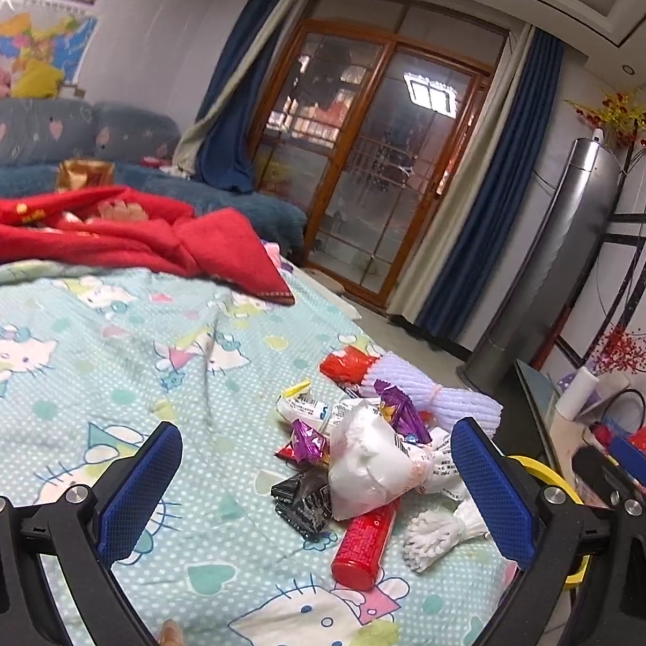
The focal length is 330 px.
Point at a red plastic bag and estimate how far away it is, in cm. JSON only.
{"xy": [346, 366], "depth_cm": 38.5}
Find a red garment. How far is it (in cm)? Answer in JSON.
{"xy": [218, 245], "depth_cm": 49.8}
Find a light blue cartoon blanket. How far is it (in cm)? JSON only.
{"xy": [138, 347], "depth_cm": 29.1}
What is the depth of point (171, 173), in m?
2.023
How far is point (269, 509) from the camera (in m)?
0.215
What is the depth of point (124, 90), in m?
1.961
